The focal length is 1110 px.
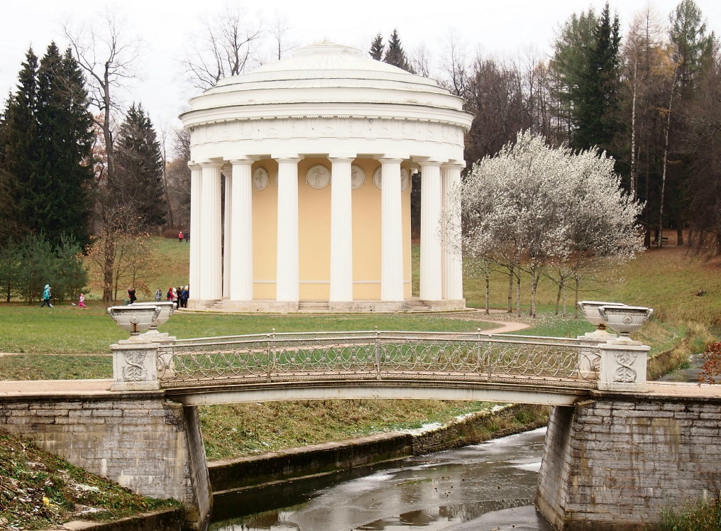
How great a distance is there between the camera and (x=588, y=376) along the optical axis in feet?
68.9

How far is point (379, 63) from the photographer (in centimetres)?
5495

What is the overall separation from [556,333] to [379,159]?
50.0 feet

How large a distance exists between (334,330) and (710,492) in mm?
19707

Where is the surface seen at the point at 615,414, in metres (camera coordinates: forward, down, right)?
(20.26, 2.72, 4.66)

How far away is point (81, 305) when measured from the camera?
172 feet

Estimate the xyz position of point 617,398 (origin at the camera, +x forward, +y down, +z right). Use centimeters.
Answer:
(2031, 244, 470)

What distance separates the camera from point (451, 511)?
74.1 feet

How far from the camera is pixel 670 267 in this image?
72.2 m

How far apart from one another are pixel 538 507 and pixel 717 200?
50.4m

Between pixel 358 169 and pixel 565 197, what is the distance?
9.77 meters

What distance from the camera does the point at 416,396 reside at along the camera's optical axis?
2141cm

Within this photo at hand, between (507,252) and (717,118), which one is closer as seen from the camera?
(507,252)

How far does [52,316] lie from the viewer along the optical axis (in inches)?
1767

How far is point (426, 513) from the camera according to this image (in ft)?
73.5

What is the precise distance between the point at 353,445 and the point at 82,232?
39.8 metres

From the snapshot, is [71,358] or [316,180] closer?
[71,358]

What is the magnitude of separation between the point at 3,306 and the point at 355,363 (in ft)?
110

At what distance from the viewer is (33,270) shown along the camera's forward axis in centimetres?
5406

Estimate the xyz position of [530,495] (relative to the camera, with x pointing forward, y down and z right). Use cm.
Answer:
(2376, 492, 365)

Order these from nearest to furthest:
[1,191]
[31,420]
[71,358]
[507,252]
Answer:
1. [31,420]
2. [71,358]
3. [507,252]
4. [1,191]

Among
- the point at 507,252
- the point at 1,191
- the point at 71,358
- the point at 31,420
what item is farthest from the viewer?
the point at 1,191

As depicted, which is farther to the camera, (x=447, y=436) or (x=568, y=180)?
(x=568, y=180)
